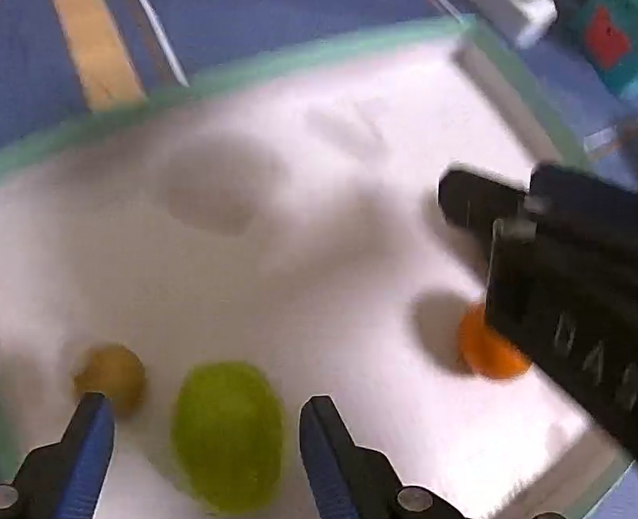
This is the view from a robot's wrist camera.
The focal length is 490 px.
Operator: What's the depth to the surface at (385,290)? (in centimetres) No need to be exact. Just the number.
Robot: 20
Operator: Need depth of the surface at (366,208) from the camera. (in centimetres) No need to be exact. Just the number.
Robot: 21
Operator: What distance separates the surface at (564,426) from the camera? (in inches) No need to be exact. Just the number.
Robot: 8
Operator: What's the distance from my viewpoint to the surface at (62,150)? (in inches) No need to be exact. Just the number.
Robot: 7
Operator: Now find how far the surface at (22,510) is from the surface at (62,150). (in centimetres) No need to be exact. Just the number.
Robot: 15
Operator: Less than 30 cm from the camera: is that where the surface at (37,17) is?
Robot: Yes.
